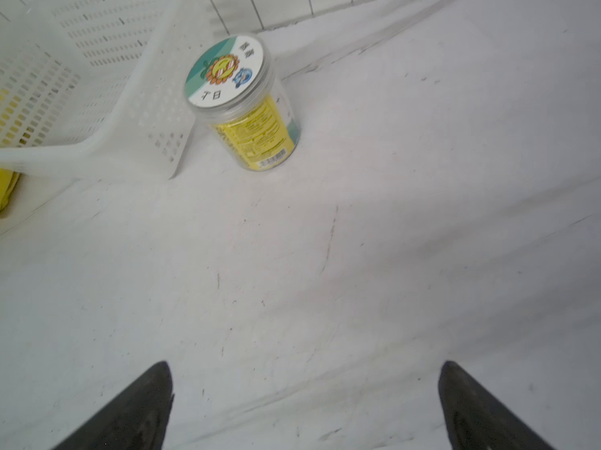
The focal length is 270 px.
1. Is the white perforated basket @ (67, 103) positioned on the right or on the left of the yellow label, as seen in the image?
Left.
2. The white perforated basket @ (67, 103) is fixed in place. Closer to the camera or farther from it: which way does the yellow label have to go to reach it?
Farther.
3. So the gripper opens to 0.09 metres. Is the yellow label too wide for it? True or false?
False.
